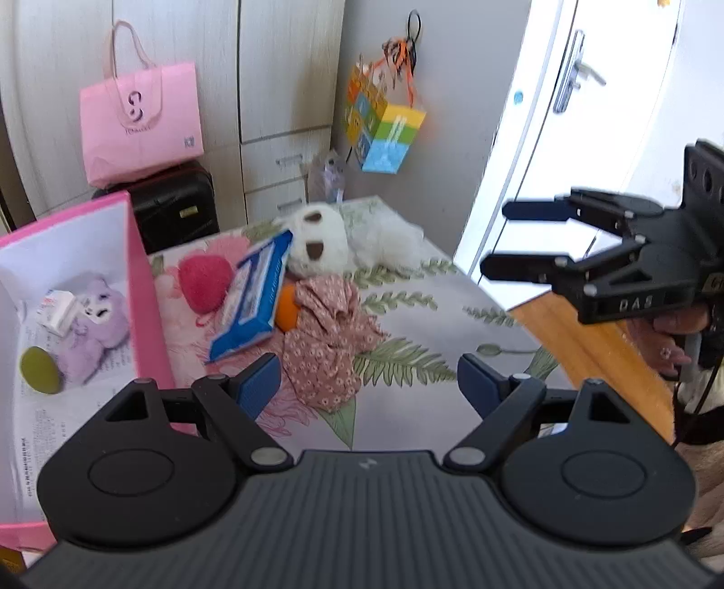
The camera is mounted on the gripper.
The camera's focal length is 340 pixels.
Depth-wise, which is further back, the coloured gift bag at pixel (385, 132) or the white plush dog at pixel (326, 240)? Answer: the coloured gift bag
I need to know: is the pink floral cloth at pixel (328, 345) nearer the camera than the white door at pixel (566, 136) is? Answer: yes
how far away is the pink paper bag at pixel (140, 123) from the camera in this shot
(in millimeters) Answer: 605 millimeters
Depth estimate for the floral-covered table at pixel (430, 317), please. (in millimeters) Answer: 351 millimeters
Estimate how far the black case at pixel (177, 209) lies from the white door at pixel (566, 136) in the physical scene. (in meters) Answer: 0.972 meters
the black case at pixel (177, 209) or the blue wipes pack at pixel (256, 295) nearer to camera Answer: the blue wipes pack
